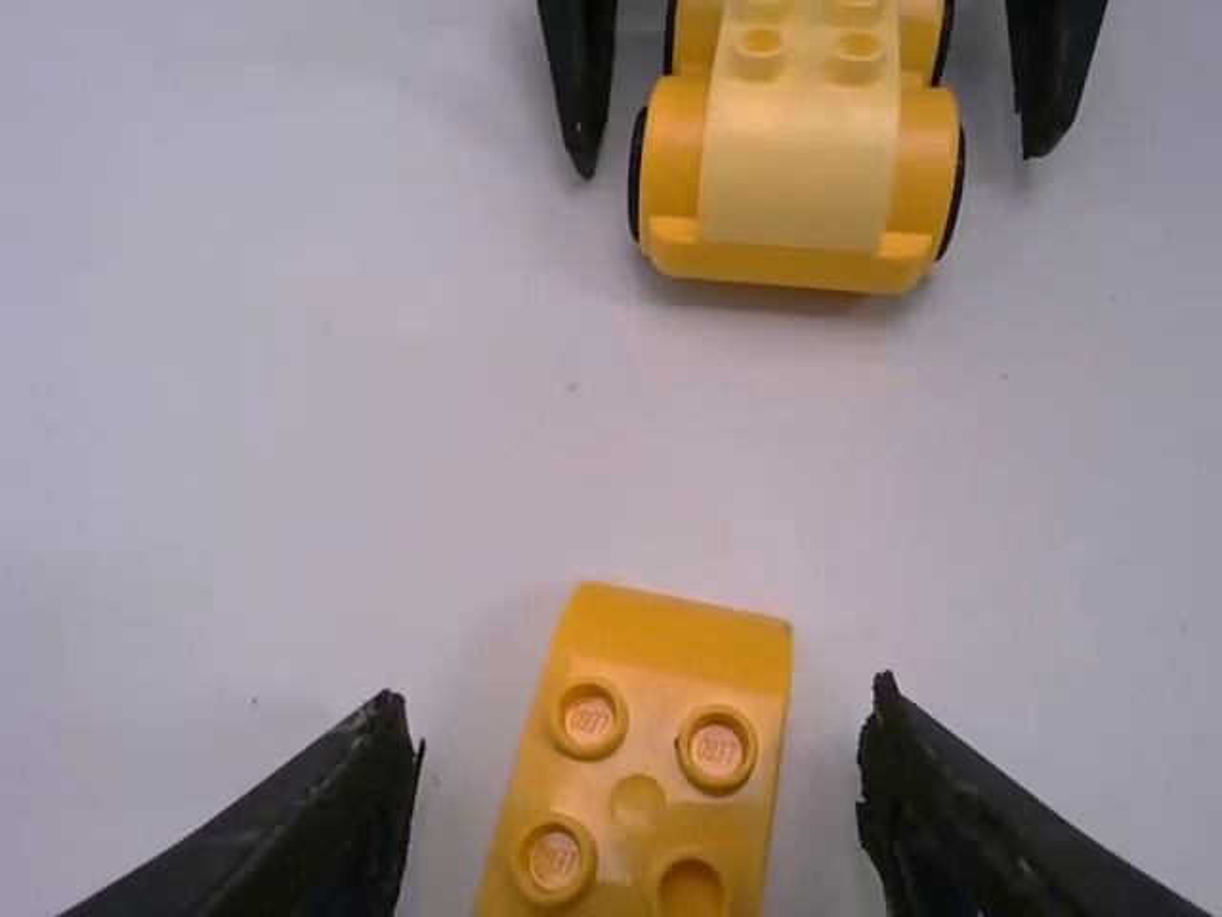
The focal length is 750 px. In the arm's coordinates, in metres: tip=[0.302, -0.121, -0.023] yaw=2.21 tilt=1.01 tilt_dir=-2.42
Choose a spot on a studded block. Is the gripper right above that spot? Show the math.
Studded block: at (657, 763)
Spot straight below the gripper: (631, 736)
Error right in the picture ≈ 0.004 m
Error up in the picture ≈ -0.004 m
Picture right, in the arm's axes = (cos(yaw), sin(yaw)) = (cos(2.21), sin(2.21)) = (-0.597, 0.803)
Picture up, in the arm's axes = (-sin(yaw), cos(yaw)) = (-0.803, -0.597)
Move = error right · picture right + error up · picture up = 0.004 · (-0.597, 0.803) + (-0.004) · (-0.803, -0.597) = (0.001, 0.006) m
Goal = tip + move = (0.302, -0.121) + (0.001, 0.006) = (0.303, -0.115) m
Length of the move = √(0.001² + 0.006²) = 0.006 m
Lined up (within 0.02 m)? 0.006 < 0.02, so yes
